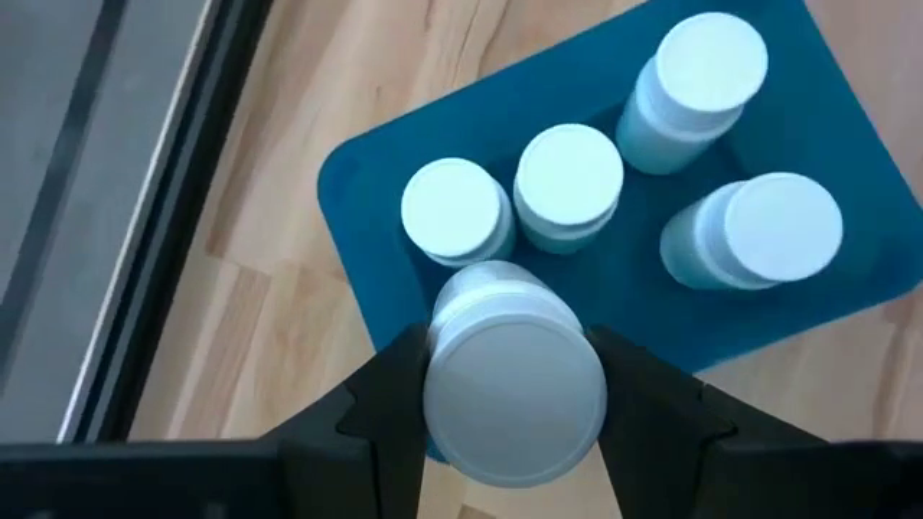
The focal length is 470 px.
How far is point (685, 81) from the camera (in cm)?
15.6
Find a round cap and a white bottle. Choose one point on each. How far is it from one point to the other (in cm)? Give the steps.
Round cap: at (450, 202), depth: about 16.5 cm
White bottle: at (752, 240), depth: about 15.0 cm
Difference across the image: about 9.9 cm
Depth difference = 16.5 - 15.0 = 1.5 cm
Distance = sqrt(difference across the image^2 + depth difference^2) = sqrt(9.9^2 + 1.5^2) = 10.0 cm
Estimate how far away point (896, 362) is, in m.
0.20
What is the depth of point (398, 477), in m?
0.07
